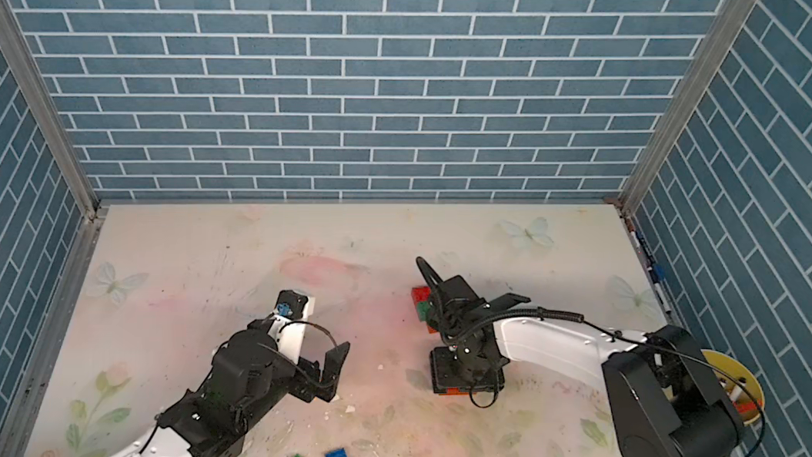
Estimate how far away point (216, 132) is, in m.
1.132
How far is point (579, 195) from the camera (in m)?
1.271
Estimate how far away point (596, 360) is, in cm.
54.8
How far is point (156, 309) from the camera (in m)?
1.065
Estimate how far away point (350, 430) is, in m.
0.913
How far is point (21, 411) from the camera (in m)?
0.978
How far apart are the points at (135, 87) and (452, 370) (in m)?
0.758
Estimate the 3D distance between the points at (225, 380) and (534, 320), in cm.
35.5
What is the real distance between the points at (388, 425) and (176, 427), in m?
0.416
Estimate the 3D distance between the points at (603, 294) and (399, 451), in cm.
52.0
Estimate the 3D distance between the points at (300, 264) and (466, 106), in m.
0.444
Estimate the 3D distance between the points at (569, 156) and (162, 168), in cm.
85.6
